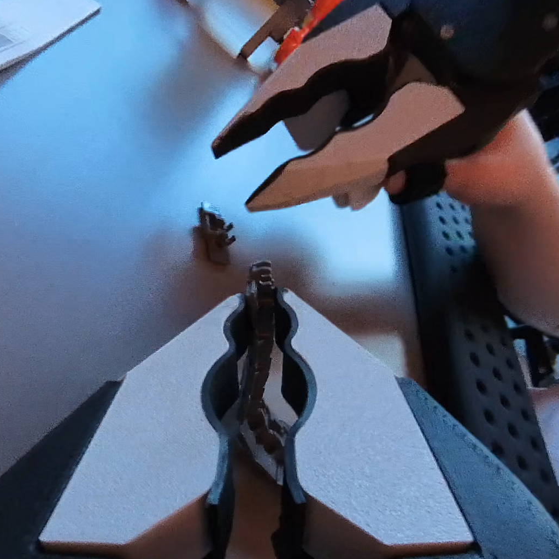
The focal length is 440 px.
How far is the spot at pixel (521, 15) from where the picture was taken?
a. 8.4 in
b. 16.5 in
a.
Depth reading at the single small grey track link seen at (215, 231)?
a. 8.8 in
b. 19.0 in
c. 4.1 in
a.
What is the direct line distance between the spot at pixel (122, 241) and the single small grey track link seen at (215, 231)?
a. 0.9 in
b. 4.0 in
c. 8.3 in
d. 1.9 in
d.
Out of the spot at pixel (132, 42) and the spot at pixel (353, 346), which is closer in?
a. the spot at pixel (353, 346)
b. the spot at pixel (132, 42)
a.
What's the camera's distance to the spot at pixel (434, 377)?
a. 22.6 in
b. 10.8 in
b.
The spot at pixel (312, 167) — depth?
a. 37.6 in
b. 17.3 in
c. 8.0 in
c.
